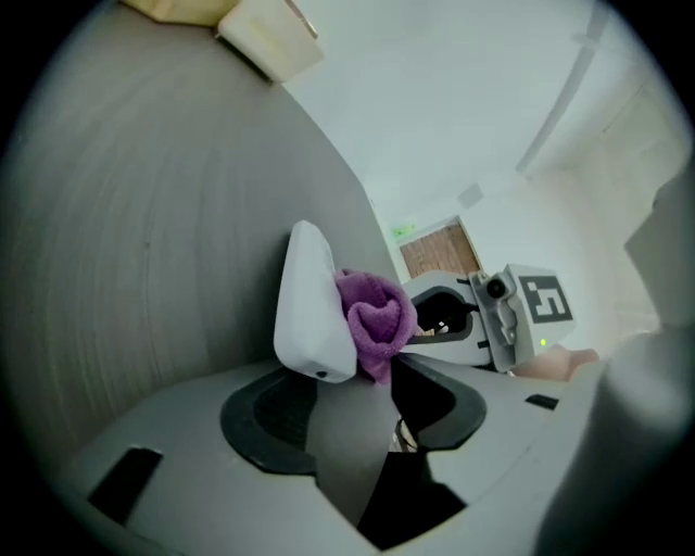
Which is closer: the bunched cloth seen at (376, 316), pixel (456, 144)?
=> The bunched cloth seen at (376, 316) sits closer.
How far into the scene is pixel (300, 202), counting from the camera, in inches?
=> Somewhere near 7 inches.
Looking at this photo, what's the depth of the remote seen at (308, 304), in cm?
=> Roughly 7 centimetres.
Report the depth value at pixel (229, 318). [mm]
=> Close to 74 millimetres.
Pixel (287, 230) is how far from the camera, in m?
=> Approximately 0.14 metres.
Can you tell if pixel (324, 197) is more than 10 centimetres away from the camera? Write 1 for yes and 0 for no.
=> 1
